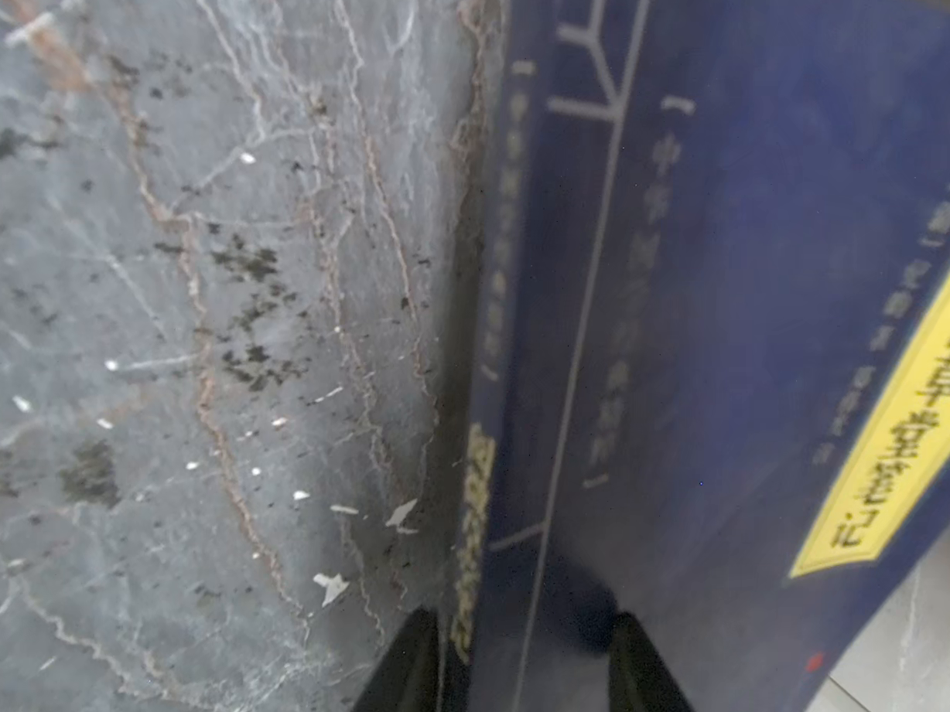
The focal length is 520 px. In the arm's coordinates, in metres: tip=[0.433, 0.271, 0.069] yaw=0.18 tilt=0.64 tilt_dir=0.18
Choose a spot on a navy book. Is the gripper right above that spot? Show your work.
Navy book: pixel (817, 276)
Where the gripper would land: (383, 462)
Gap right in the picture ~ 0.048 m
Gap up in the picture ~ 0.058 m
Picture right, in the arm's axes = (cos(yaw), sin(yaw)) = (cos(0.18), sin(0.18)) = (0.984, 0.179)
Picture up, in the arm's axes = (-sin(yaw), cos(yaw)) = (-0.179, 0.984)
Move = gap right * picture right + gap up * picture up = 0.048 * (0.984, 0.179) + 0.058 * (-0.179, 0.984) = (0.037, 0.066) m
New position = tip + move = (0.433, 0.271) + (0.037, 0.066) = (0.470, 0.337) m
Length of the move = sqrt(0.037**2 + 0.066**2) = 0.076 m
Lined up (within 0.02 m)? 0.076 >= 0.02, so no
